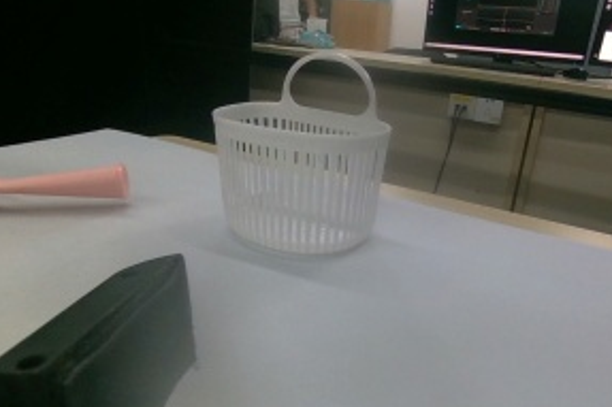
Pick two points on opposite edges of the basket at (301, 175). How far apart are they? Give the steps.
True span ≈ 13.0 cm
Opposite edges: (218, 165), (387, 144)
Apparent span = √((387 − 218)² + (165 − 144)²) = 170 px
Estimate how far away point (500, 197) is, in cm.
154.2
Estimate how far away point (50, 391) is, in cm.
5.1
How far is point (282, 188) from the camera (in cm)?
32.5
